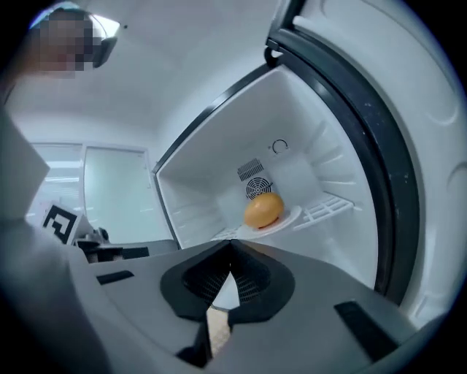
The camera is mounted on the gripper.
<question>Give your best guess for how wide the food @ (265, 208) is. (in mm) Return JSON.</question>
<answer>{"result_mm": 63}</answer>
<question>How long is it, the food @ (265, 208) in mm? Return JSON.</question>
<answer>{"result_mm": 89}</answer>
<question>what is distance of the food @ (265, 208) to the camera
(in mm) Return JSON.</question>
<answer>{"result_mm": 209}</answer>
